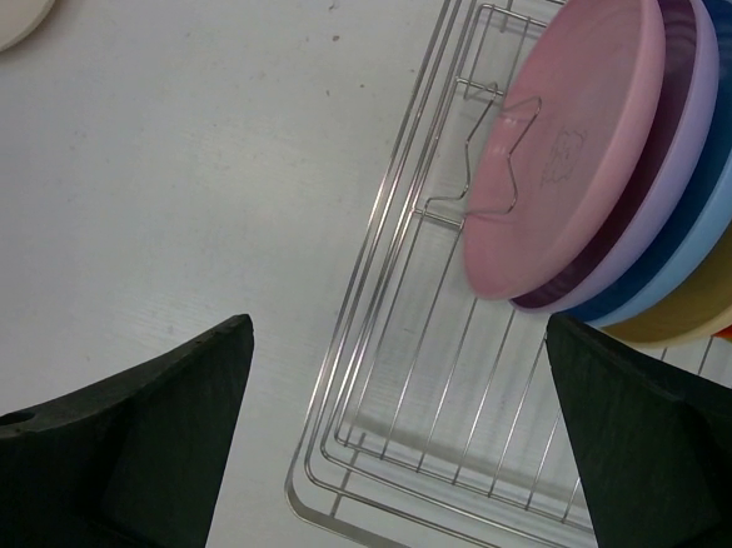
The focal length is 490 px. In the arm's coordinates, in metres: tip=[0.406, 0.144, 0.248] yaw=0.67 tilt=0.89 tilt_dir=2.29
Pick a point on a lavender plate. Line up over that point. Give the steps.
Lavender plate: pixel (698, 85)
Where the gripper would land: (419, 295)
Error right in the image: about 0.122 m
Error up in the image: about 0.095 m
Image right, in the arm's axes = (cos(yaw), sin(yaw)) = (cos(0.67), sin(0.67)) = (0.784, 0.621)
Image up, in the arm's axes = (-sin(yaw), cos(yaw)) = (-0.621, 0.784)
Move = error right * image right + error up * image up = 0.122 * (0.784, 0.621) + 0.095 * (-0.621, 0.784) = (0.037, 0.150) m
Target = tip + move = (0.406, 0.144) + (0.037, 0.150) = (0.443, 0.294) m
Length of the move = sqrt(0.037^2 + 0.150^2) = 0.154 m
Lined up already (within 0.02 m)? 0.154 >= 0.02, so no
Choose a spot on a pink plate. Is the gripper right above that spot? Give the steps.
Pink plate: pixel (567, 148)
Where the gripper would land: (419, 295)
Error right in the image: about 0.089 m
Error up in the image: about 0.089 m
Image right, in the arm's axes = (cos(yaw), sin(yaw)) = (cos(0.67), sin(0.67)) = (0.784, 0.621)
Image up, in the arm's axes = (-sin(yaw), cos(yaw)) = (-0.621, 0.784)
Move = error right * image right + error up * image up = 0.089 * (0.784, 0.621) + 0.089 * (-0.621, 0.784) = (0.015, 0.125) m
Target = tip + move = (0.406, 0.144) + (0.015, 0.125) = (0.421, 0.269) m
Length of the move = sqrt(0.015^2 + 0.125^2) = 0.126 m
Lined up (within 0.02 m)? 0.126 >= 0.02, so no
